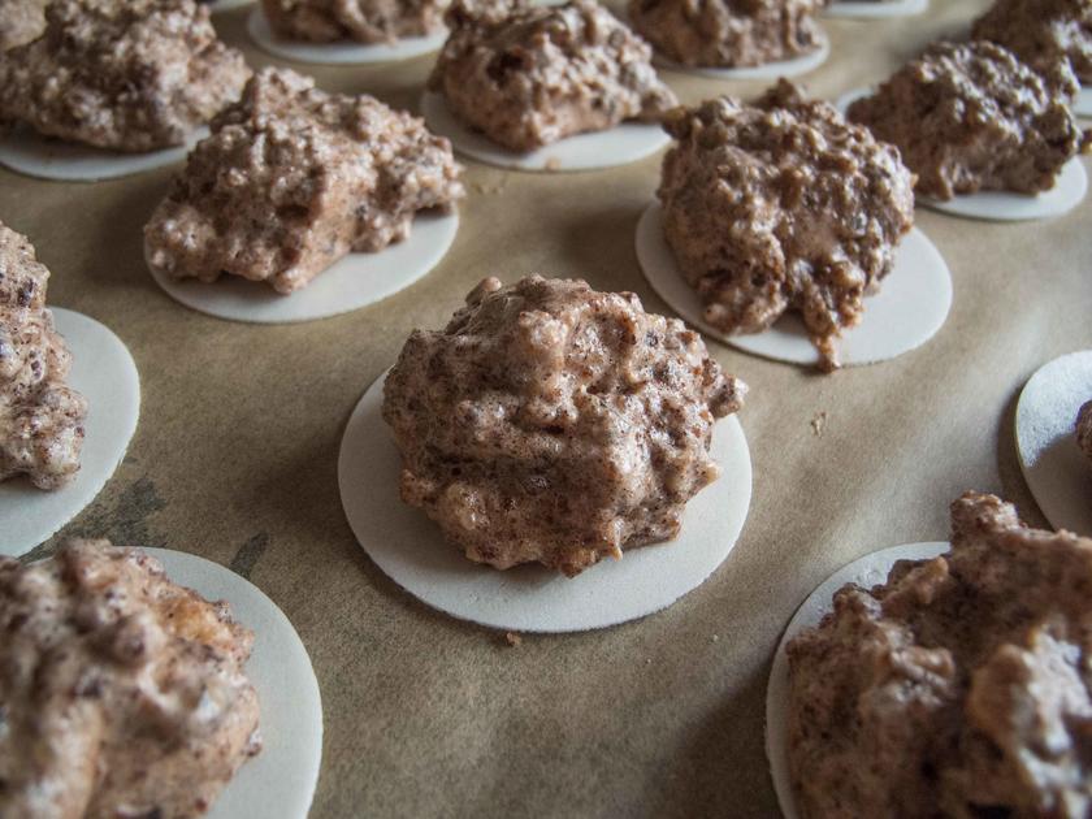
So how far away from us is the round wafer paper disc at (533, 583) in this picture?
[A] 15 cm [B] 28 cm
[A]
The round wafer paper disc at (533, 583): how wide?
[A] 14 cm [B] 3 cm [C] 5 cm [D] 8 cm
[C]
